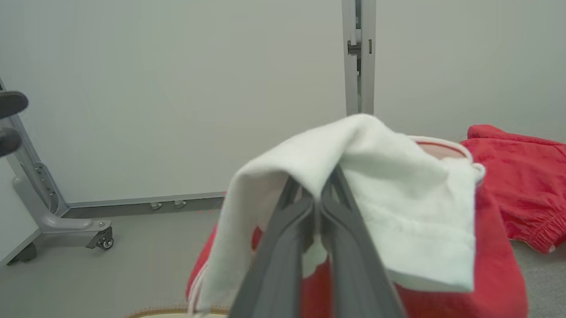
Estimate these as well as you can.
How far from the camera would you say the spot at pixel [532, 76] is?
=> approximately 28.3 in
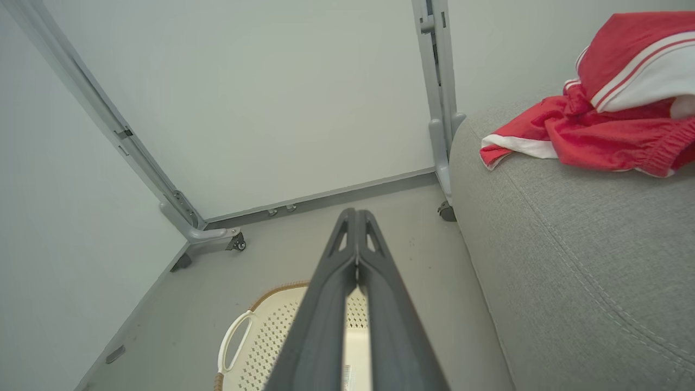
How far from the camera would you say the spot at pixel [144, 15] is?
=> approximately 27.1 in
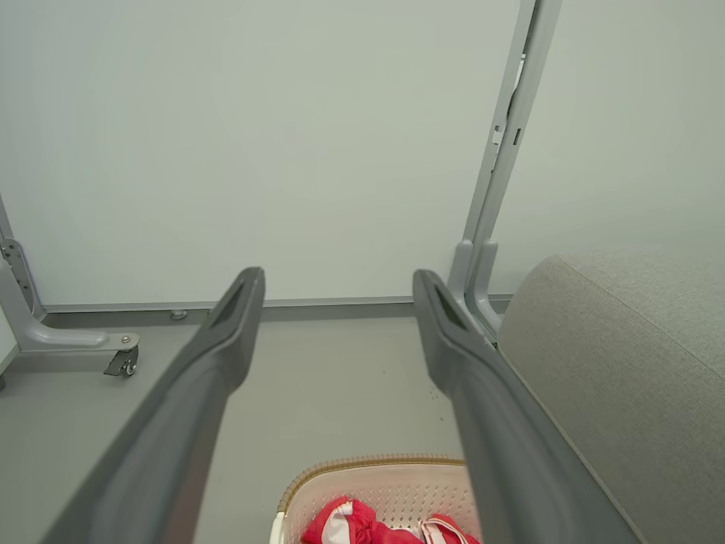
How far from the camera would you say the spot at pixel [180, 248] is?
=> approximately 29.2 in
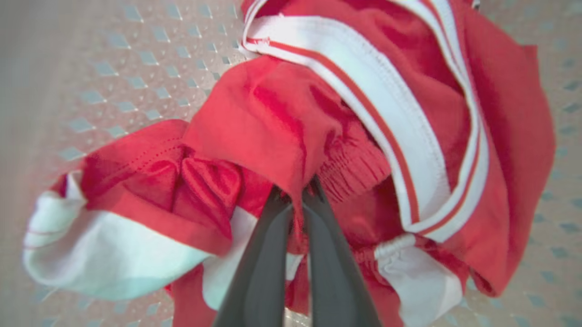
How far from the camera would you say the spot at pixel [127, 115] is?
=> approximately 7.2 in
